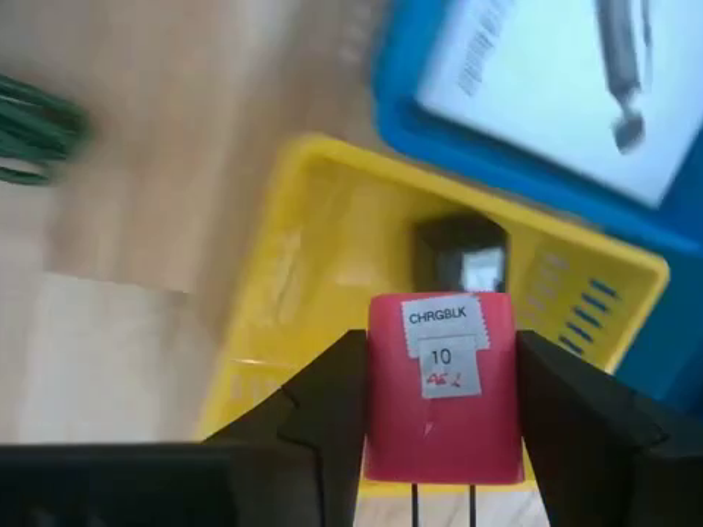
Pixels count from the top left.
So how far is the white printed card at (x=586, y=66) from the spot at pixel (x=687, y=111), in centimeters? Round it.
5 centimeters
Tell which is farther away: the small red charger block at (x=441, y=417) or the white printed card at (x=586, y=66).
the white printed card
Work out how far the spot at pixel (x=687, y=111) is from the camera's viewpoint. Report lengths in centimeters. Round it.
17 centimeters
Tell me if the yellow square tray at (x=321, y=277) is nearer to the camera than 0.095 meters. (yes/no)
no
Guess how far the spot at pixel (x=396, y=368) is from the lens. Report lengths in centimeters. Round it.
10 centimeters
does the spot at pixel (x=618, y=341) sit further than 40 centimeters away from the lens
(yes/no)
no
